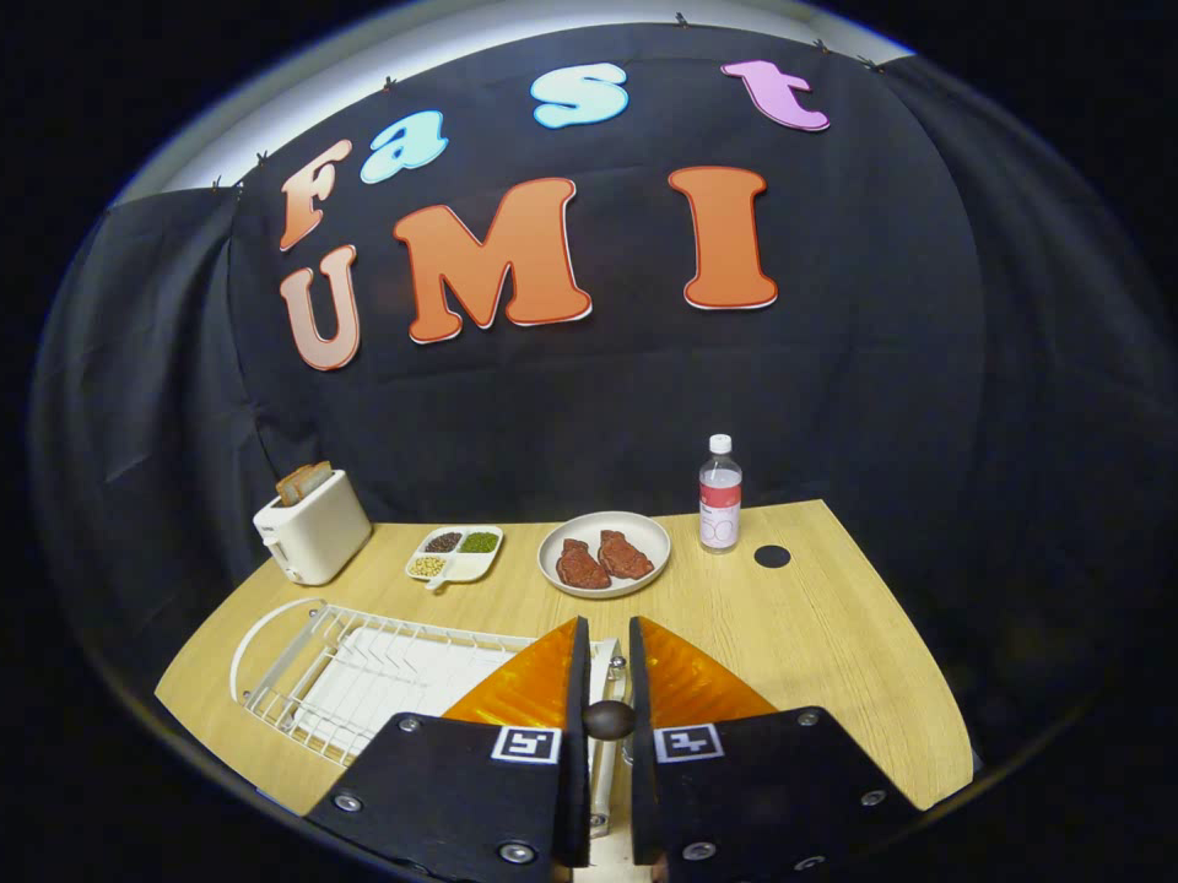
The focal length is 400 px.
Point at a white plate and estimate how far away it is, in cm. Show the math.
Location: (646, 535)
Endpoints: (539, 554), (668, 554)
Apparent span = 668 - 539 = 129 px
Actual span ≈ 18.6 cm
Distance = focal length * actual span / apparent span = 400 * 18.6 / 129 = 57.7 cm
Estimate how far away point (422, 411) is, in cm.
72.6
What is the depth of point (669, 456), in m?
0.69
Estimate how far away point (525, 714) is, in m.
0.07
